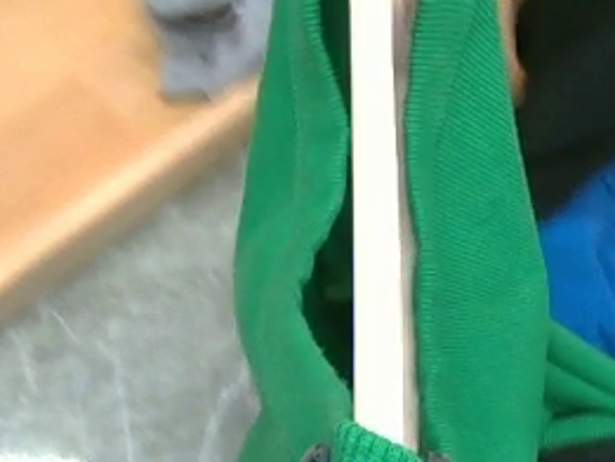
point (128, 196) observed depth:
535 millimeters
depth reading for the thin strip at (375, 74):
149 millimeters
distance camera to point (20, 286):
512 millimeters
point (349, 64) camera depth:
160 millimeters
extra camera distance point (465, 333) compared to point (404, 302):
21 millimeters
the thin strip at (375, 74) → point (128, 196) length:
402 millimeters
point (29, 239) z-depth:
506 millimeters
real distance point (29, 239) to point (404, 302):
402 millimeters
